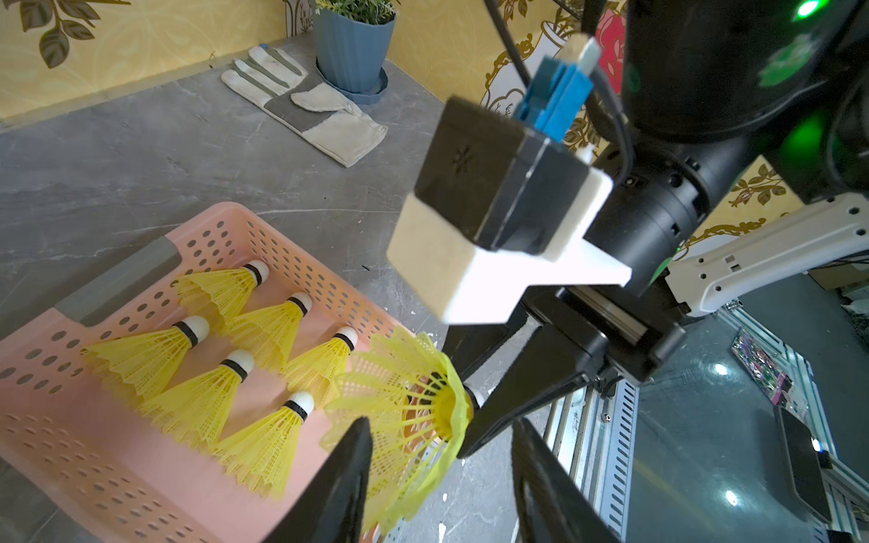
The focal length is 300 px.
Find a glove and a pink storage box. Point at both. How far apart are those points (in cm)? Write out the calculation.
Glove: pixel (291, 93), depth ≈ 51.1 cm
Pink storage box: pixel (140, 489), depth ≈ 23.6 cm
Difference across the image ≈ 43.3 cm
Depth difference = 51.1 - 23.6 = 27.5 cm
Straight-line distance = sqrt(difference across the image^2 + depth difference^2) = sqrt(43.3^2 + 27.5^2) = 51.3 cm
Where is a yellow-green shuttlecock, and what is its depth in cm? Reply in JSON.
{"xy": [258, 451], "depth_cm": 24.9}
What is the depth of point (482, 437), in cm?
15.0
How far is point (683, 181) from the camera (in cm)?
14.6
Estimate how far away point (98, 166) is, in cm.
35.1
